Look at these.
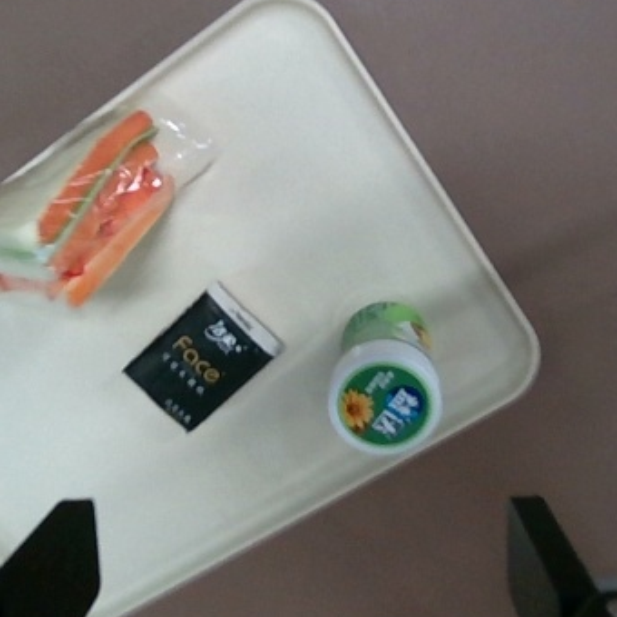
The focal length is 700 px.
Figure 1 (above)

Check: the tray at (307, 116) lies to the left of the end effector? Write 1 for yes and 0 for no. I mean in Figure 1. 1
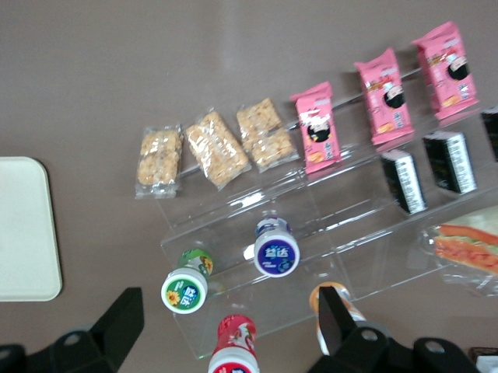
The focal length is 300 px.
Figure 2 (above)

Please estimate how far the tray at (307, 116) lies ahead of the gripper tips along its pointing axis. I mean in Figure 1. 9.5 inches.
